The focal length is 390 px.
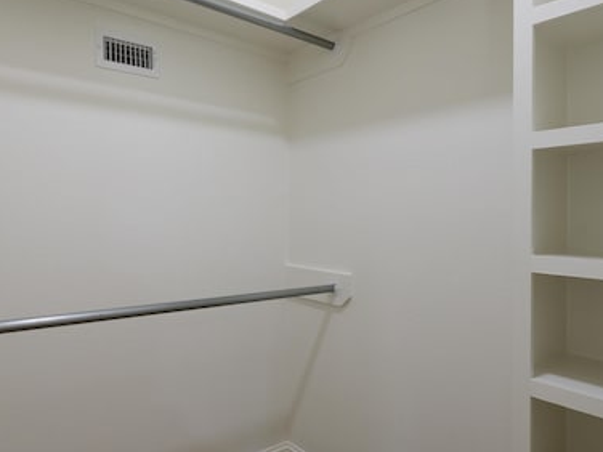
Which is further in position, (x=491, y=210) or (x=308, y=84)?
(x=308, y=84)

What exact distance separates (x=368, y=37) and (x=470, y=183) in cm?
76

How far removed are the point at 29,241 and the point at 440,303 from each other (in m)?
1.46

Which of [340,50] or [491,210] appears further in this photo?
[340,50]

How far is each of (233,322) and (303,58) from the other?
4.37 feet

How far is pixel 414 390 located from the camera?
5.20 feet

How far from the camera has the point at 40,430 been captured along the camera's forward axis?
1.29 metres

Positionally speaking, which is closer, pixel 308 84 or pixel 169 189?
pixel 169 189

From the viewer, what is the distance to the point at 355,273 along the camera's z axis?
1.77 metres

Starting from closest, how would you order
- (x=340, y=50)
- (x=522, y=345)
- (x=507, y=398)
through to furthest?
(x=522, y=345) → (x=507, y=398) → (x=340, y=50)

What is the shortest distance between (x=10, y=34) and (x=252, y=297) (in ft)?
4.11

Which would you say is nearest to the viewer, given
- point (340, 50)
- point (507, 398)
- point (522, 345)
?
point (522, 345)

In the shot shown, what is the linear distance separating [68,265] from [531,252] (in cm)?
142

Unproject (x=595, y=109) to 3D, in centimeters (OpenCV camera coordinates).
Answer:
(76, -31, 117)

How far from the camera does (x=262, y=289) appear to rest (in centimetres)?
196

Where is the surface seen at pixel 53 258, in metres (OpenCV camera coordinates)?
(-0.89, 0.12, 1.29)

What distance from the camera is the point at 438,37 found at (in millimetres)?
1491

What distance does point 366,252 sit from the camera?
1727mm

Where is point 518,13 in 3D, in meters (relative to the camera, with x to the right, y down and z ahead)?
(0.51, -0.52, 1.03)

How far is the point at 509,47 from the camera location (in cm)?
132

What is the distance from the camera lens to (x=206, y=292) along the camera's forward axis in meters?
1.75

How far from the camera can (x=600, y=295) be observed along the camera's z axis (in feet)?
3.93

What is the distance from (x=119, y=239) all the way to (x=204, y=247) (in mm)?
390
